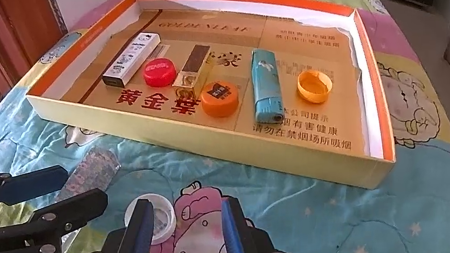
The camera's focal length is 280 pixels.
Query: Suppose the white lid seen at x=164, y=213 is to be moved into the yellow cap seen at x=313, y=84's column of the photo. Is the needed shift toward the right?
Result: yes
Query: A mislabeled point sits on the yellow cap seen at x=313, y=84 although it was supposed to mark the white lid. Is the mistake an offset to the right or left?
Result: right
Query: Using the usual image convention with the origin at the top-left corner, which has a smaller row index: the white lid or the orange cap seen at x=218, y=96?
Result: the orange cap
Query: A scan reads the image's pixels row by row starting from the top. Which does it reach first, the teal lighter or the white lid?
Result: the teal lighter
